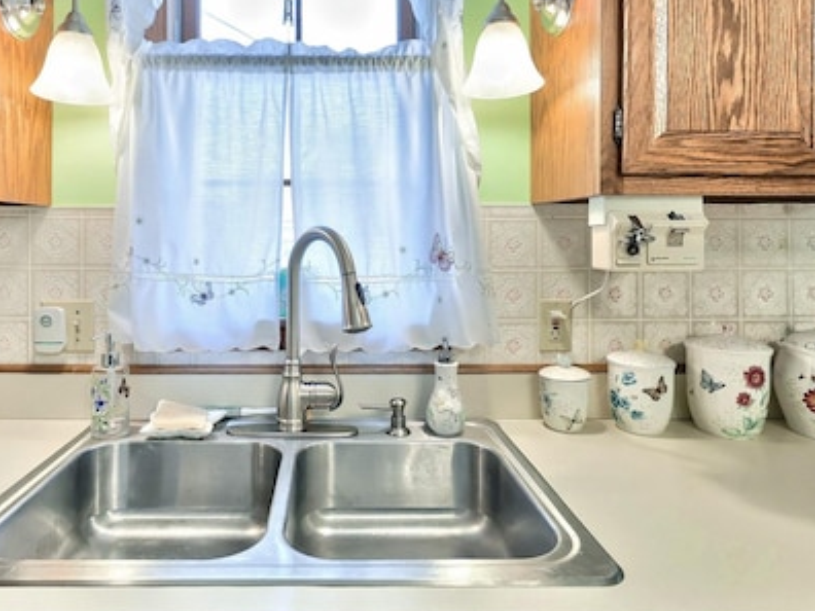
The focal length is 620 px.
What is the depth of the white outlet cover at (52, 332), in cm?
133.0
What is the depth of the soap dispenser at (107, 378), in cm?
121.1
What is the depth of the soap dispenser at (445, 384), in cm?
122.5
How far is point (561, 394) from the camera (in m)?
1.24
